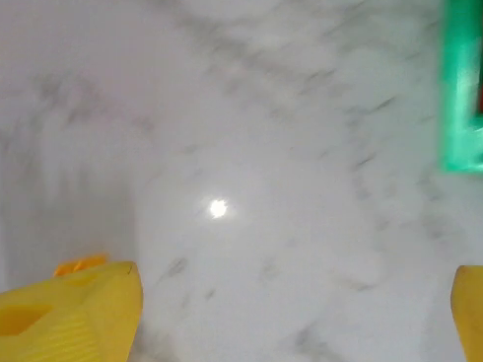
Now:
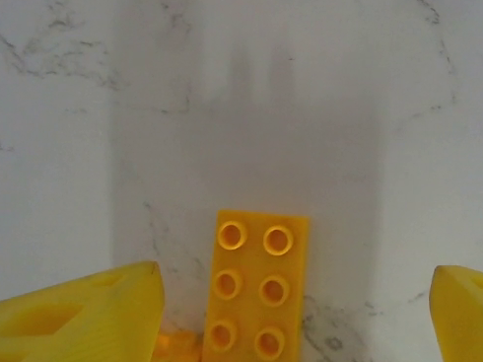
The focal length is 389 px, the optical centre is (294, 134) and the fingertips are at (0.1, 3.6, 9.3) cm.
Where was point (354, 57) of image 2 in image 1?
[116, 163]
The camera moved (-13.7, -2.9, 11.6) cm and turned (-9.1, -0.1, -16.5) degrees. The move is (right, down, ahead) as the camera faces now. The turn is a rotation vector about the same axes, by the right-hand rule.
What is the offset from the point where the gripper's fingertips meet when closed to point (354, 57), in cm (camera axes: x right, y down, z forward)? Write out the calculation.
Match in image 1: (116, 163)
Lens distortion: small
Corrected for the turn = (116, 163) rotated by (9.1, 0.1, 16.5) degrees = (123, 50)
Shift in x = 123 - 354 = -231 px
Pixels from centre = 123 - 294 = -171 px
Depth = (focal length · move right - pixels from centre · move ahead) / shift = (389 · (-13.7) - (-171) · 11.6) / (-231) = (-5329.3 - (-1983.6)) / (-231) = -3345.7 / (-231) = 14.5 cm
Right of the camera = (x - centre x) · depth / focal length = (354 - 294) · 14.5 / 389 = 2.2 cm
Down from the camera = (y - centre y) · depth / focal length = (57 - 134) · 14.5 / 389 = -2.9 cm
From the fingertips = (right, down, depth) - fingertips = (2.2, -2.9, 14.5) - (0.1, 3.6, 9.3) = (2.1, -6.5, 5.2) cm
Would closing now pinch that exact spot? no
